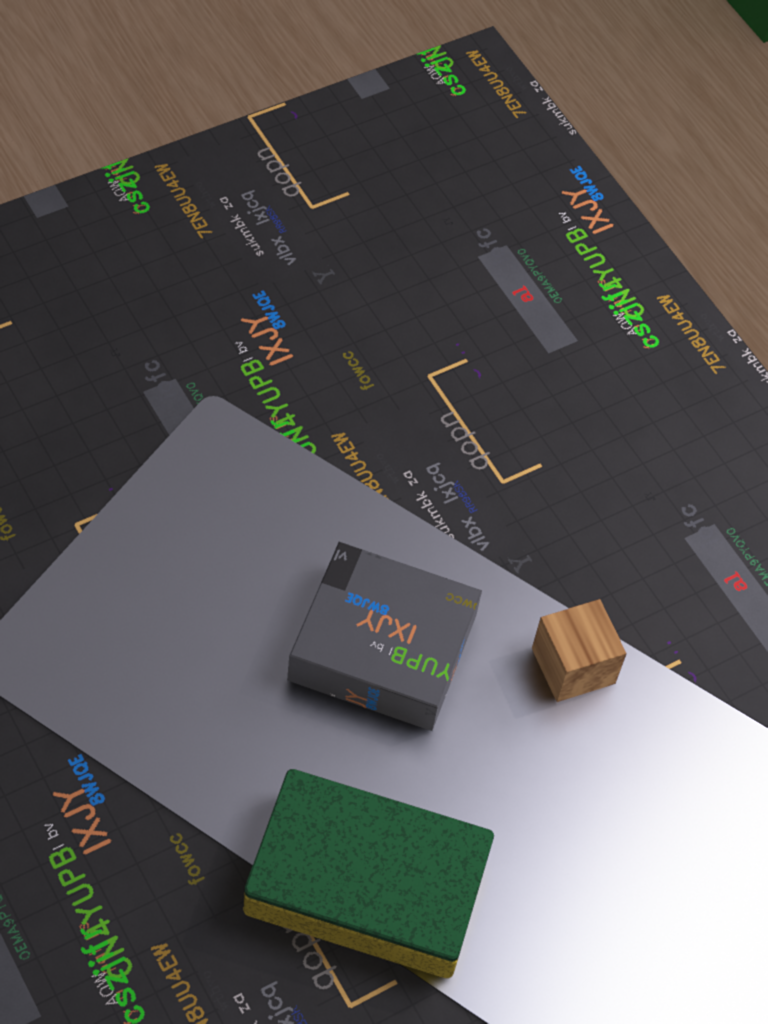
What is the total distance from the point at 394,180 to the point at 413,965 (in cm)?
50.1

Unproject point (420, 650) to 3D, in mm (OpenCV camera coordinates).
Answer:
(19, 71, 1060)

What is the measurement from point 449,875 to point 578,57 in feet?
5.550

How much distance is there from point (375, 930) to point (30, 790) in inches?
7.51

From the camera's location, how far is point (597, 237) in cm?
125.6

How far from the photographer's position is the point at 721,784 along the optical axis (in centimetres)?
106.4

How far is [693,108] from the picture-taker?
247.9cm

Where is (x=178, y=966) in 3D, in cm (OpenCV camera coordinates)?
(-9.8, 21.7, 99.2)

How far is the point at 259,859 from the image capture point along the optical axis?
3.251ft

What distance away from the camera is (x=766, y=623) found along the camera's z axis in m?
1.119

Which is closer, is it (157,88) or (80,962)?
(80,962)

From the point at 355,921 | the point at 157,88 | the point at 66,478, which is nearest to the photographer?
the point at 355,921

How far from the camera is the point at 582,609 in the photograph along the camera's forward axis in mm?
1074

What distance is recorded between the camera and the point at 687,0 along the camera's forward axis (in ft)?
8.454

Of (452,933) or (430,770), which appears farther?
(430,770)

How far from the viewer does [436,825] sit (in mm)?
1007

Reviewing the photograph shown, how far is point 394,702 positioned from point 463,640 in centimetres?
4.9
